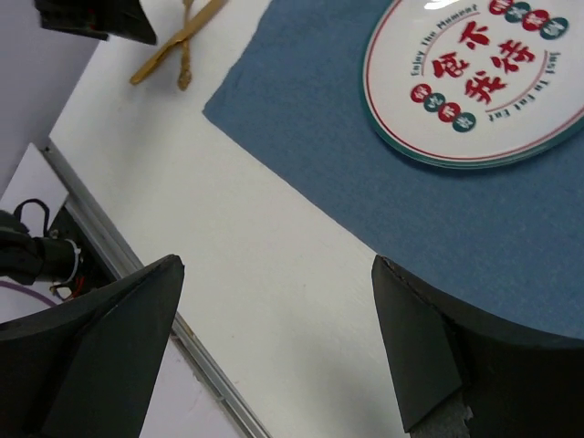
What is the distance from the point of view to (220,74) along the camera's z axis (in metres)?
0.463

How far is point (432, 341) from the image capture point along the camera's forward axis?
0.290 ft

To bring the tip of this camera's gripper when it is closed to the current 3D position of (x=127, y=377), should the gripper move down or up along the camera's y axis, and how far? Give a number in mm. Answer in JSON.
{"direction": "down", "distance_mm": 27}

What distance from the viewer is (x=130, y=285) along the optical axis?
10.5 cm

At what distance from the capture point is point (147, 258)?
47.4 centimetres

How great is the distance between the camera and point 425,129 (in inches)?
12.54

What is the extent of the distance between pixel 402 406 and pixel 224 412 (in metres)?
0.317

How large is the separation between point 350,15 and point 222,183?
233 millimetres

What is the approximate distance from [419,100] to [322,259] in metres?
0.174

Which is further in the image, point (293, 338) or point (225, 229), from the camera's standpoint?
point (225, 229)

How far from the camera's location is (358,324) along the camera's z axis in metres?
0.325

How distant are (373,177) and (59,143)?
1.921 ft

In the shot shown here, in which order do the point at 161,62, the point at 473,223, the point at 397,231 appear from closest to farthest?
the point at 473,223, the point at 397,231, the point at 161,62

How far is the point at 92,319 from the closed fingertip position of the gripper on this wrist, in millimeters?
78

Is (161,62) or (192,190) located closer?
(192,190)

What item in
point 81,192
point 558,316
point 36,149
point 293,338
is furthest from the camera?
point 36,149

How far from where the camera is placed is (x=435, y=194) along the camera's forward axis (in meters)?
0.308

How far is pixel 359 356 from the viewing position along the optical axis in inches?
12.57

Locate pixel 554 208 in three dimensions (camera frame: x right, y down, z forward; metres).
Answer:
(0.197, -0.012, 0.265)

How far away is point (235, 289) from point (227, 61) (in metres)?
0.291

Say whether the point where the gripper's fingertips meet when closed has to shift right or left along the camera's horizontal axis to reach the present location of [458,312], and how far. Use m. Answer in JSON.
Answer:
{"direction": "right", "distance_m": 0.047}

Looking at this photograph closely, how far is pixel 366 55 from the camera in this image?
346 mm

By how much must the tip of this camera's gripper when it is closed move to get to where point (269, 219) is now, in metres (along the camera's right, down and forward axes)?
(-0.018, -0.022, 0.240)

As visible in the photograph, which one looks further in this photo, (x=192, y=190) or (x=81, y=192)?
(x=81, y=192)

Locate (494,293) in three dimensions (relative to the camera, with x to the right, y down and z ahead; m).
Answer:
(0.157, 0.054, 0.276)

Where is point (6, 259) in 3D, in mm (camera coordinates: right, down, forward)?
(-346, 43, 428)

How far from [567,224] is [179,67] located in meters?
0.491
